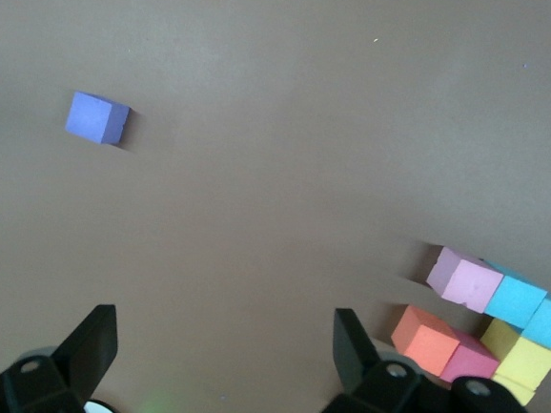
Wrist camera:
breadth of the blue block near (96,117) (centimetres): 7.5
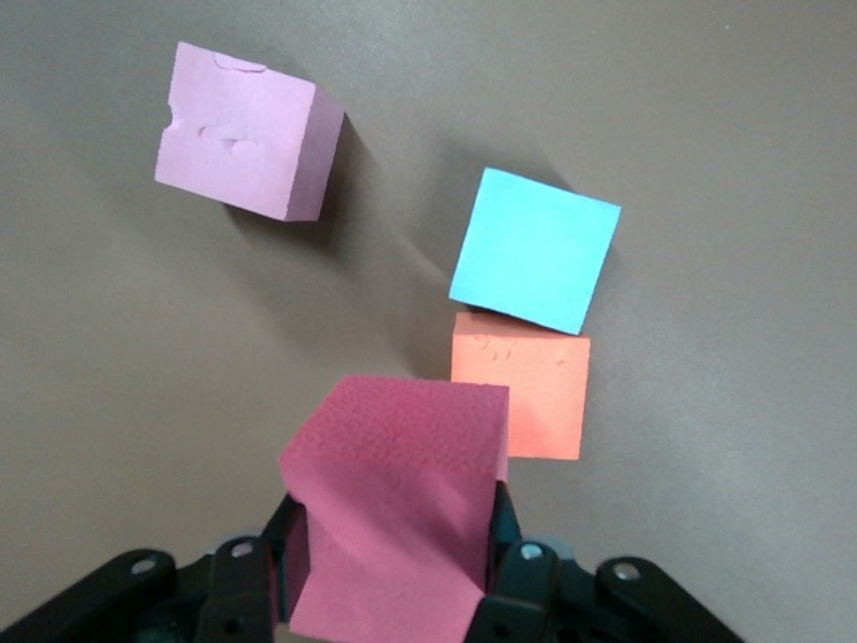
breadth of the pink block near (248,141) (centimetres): 7.5
